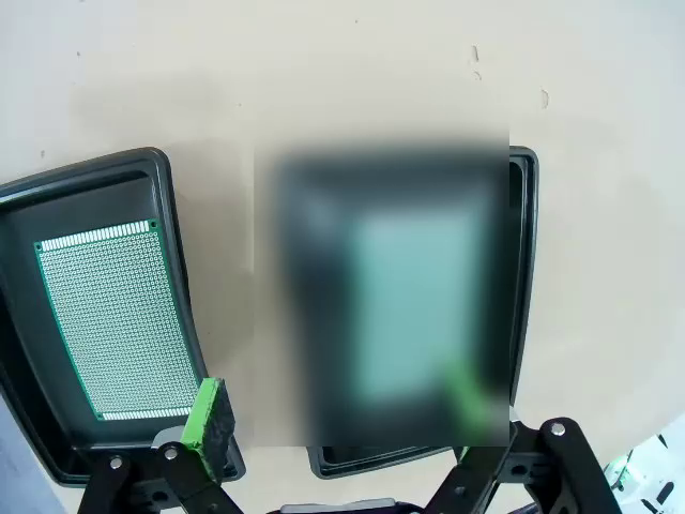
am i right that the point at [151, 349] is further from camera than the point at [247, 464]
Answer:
no
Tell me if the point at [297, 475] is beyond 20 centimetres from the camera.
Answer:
yes
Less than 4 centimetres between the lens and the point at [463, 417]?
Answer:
no
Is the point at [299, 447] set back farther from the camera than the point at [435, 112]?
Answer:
yes
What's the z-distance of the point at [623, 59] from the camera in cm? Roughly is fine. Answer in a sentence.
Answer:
Seen from the camera, the point at [623, 59] lies at a depth of 22 centimetres.
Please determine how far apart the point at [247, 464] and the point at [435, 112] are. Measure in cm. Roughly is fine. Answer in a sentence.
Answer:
The distance of the point at [247, 464] from the point at [435, 112] is about 25 centimetres.
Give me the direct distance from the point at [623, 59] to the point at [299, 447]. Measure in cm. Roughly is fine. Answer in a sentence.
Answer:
The straight-line distance between the point at [623, 59] and the point at [299, 447] is 38 centimetres.
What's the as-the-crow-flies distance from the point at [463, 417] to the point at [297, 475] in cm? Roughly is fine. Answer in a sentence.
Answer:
The actual distance between the point at [463, 417] and the point at [297, 475] is close to 20 centimetres.
